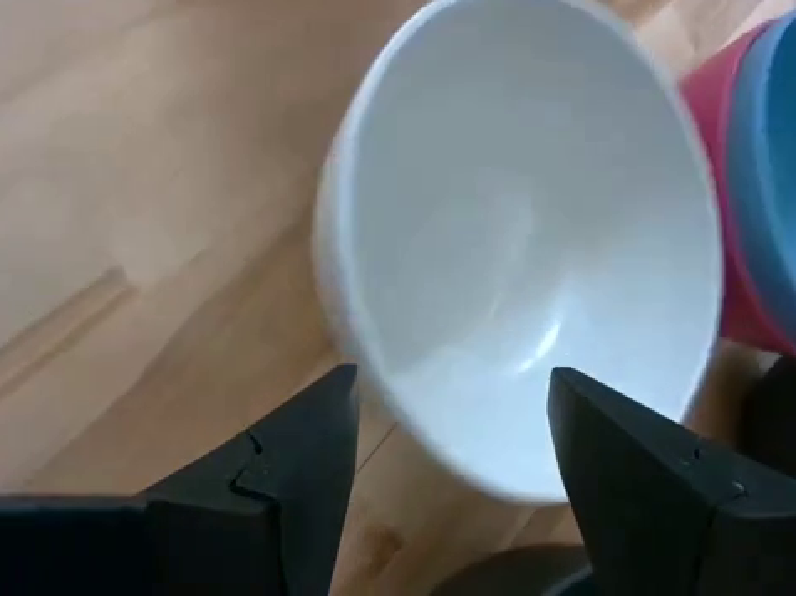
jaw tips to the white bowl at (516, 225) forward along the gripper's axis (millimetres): 126
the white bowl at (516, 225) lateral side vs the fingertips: right
